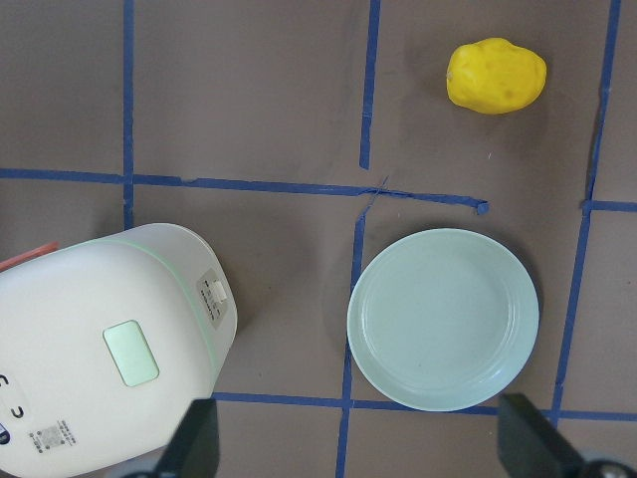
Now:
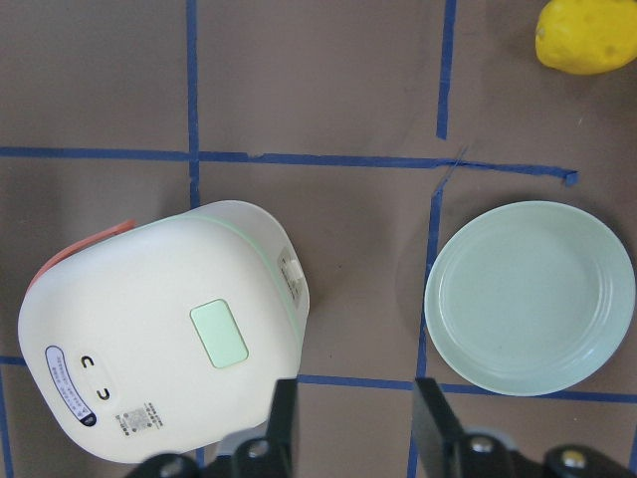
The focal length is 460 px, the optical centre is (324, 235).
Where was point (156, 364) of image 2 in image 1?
[69, 383]
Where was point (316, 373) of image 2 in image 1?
[245, 392]
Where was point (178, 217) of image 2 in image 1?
[98, 241]
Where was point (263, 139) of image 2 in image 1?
[195, 165]
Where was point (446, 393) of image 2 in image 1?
[371, 410]
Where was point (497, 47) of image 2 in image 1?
[414, 86]
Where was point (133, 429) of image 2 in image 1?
[47, 447]
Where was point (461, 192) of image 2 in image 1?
[382, 219]
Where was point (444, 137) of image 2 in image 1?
[367, 167]
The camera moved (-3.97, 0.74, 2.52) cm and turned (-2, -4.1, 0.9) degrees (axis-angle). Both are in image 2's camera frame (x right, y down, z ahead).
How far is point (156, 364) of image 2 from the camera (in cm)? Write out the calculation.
In image 1: (69, 383)
Lens distortion: small
Corrected for the turn = (69, 383) rotated by (2, 4.1, -0.9) degrees = (115, 364)
Shift in x = 115 - 156 = -41 px
Pixels from centre = 115 - 324 = -209 px
Depth = (focal length · move right - pixels from centre · move ahead) / shift = (460 · (-3.97) - (-209) · 2.52) / (-41) = (-1826.2 - (-526.68)) / (-41) = -1299.52 / (-41) = 31.7 cm
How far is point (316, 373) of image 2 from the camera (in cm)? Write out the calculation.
In image 1: (245, 392)
Lens distortion: small
Corrected for the turn = (245, 392) rotated by (2, 4.1, -0.9) degrees = (282, 374)
Shift in x = 282 - 316 = -34 px
Pixels from centre = 282 - 324 = -42 px
Depth = (focal length · move right - pixels from centre · move ahead) / shift = (460 · (-3.97) - (-42) · 2.52) / (-34) = (-1826.2 - (-105.84)) / (-34) = -1720.36 / (-34) = 50.6 cm
